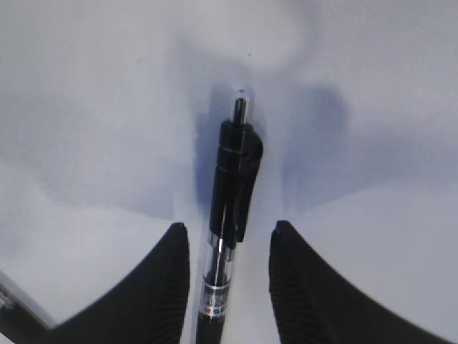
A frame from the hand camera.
I'd like to know the vertical offset, gripper frame, from my fingers' line to the pen near (x=227, y=237). Measure in centimetres. Round it. Answer: Should be 1 cm down.
Report the distance the pen near (x=227, y=237) lies ahead of the fingertips along the gripper's heading. Measure in centimetres. Round it. Answer: Approx. 1 cm.
